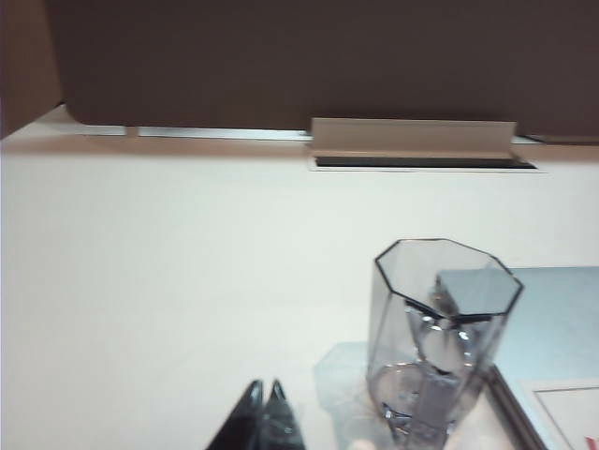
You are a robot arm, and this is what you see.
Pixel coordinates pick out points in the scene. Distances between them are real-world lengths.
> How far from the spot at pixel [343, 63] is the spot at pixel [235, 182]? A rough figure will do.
about 0.30 meters
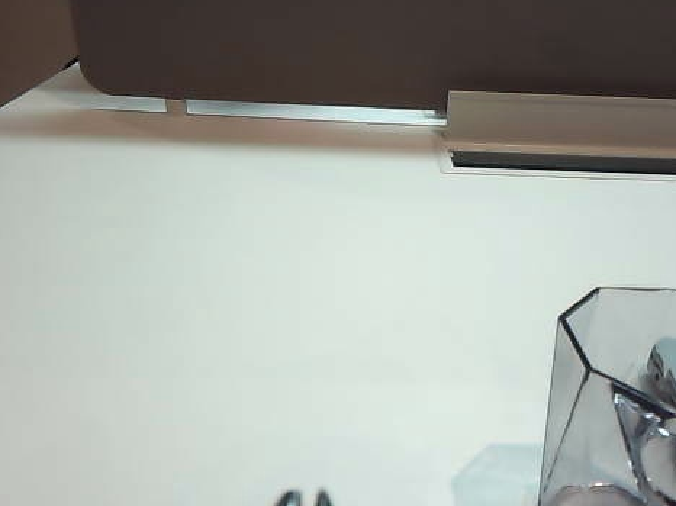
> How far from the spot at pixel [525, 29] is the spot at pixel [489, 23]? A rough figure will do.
about 0.04 meters
